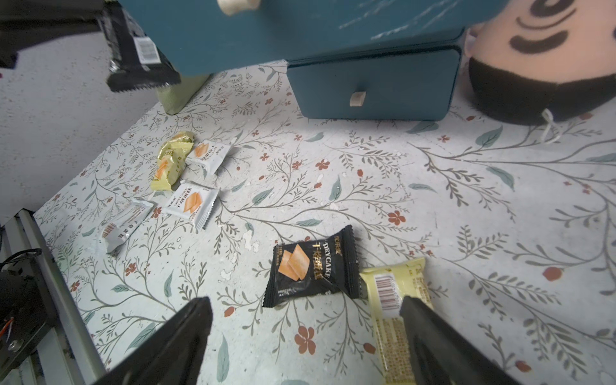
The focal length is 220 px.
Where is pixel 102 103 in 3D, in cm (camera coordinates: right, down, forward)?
(-53.2, -20.9, 56.3)

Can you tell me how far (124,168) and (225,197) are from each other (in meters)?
0.303

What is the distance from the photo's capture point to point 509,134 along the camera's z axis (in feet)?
0.691

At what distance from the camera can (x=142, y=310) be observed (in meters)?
0.235

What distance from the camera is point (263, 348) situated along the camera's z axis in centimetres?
17.8

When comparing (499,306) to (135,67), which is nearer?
(499,306)

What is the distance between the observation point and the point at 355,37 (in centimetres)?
9.6

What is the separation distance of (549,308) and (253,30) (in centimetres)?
23.6

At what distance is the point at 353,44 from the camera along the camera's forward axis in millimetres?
99

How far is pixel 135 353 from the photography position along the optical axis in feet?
0.212

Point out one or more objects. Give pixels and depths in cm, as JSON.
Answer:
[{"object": "floral mat", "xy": [467, 206], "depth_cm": 18.7}]

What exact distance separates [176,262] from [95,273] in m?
0.141

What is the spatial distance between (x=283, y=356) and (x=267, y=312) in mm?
35

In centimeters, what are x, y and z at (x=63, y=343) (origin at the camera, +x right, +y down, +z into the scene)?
(-27.7, 16.5, 24.6)

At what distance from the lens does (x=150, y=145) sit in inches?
18.07

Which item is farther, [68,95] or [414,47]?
[68,95]

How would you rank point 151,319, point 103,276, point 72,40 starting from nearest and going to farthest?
point 151,319 → point 103,276 → point 72,40

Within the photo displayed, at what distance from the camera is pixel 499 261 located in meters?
0.159
